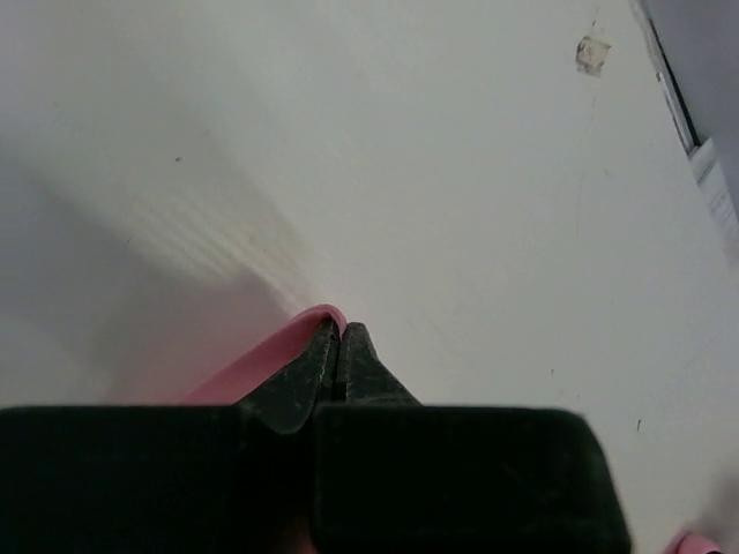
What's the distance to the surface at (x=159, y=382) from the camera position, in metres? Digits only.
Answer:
0.163
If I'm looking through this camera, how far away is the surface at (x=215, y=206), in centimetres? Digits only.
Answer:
16.6
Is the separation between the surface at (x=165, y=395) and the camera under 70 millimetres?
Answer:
No
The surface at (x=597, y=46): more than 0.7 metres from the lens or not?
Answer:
No
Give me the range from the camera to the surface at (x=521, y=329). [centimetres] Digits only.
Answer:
26.1
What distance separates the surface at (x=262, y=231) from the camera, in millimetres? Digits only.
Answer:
176
